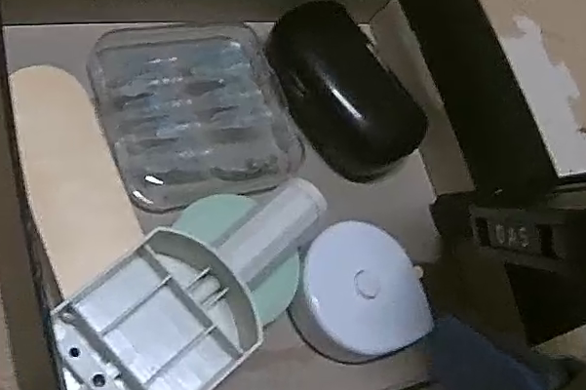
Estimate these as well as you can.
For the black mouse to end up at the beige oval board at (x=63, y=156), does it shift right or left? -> left
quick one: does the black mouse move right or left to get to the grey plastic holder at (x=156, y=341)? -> left
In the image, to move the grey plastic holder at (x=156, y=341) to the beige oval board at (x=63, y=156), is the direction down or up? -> up
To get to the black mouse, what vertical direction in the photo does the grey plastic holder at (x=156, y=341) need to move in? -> up
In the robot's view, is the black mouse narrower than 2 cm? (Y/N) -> N
